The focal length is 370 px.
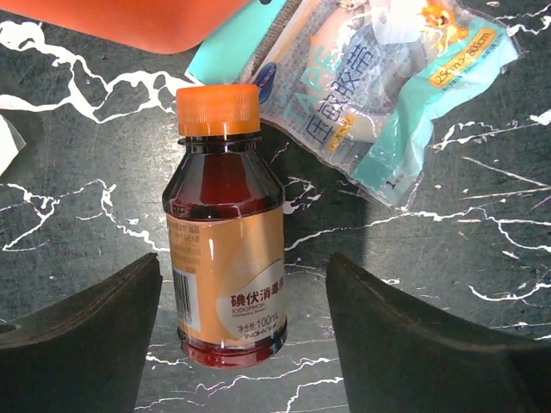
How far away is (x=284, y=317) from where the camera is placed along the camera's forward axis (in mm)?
145

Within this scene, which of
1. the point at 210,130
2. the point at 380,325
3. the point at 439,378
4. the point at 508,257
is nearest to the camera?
the point at 439,378

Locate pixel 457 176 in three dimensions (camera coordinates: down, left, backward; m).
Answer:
(-0.012, -0.074, -0.157)

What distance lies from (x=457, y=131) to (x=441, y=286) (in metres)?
0.068

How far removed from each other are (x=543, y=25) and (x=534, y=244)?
0.281 feet

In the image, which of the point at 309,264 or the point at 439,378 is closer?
the point at 439,378

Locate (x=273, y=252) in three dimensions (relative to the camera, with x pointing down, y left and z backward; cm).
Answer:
(1.6, 0.1, -13.0)

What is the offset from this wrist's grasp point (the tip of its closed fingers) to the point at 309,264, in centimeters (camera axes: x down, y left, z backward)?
(0.6, -2.8, -2.1)

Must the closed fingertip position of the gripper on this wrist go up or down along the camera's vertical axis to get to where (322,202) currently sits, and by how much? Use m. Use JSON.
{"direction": "up", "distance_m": 0.022}

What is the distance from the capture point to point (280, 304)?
5.50 inches

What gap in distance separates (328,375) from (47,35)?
0.649 ft

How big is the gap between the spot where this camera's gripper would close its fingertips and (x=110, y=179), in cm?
6.9

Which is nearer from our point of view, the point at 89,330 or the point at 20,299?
the point at 89,330

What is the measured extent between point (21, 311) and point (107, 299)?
0.428 feet

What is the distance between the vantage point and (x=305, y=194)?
0.527ft

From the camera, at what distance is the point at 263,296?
5.14 inches

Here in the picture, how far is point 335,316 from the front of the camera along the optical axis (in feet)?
0.433

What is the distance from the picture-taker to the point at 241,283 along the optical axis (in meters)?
0.125

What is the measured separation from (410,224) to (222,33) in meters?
0.109

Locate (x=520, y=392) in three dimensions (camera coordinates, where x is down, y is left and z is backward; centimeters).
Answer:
(2.4, -3.1, -5.0)

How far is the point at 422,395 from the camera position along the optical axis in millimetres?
69

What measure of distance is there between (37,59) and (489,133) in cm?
18.5

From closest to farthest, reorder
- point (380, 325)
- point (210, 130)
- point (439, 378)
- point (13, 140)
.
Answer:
point (439, 378) → point (380, 325) → point (210, 130) → point (13, 140)

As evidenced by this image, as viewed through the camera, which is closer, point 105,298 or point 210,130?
point 105,298

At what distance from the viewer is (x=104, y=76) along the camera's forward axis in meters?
0.148

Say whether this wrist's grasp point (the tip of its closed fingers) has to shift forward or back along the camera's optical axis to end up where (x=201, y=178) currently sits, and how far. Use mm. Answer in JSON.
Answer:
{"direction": "back", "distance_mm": 28}

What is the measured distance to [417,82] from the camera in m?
0.132
